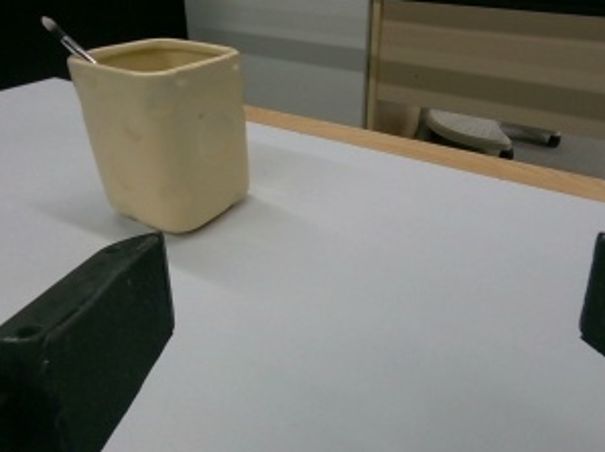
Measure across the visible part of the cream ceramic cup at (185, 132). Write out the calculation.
True size ~ 9.7 cm
Edge pixels: (92, 146), (244, 124)
Apparent size = sqrt((244 - 92)**2 + (146 - 124)**2) = 154 px
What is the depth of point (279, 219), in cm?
31.7
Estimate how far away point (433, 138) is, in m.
2.045
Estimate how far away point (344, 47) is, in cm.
146.3
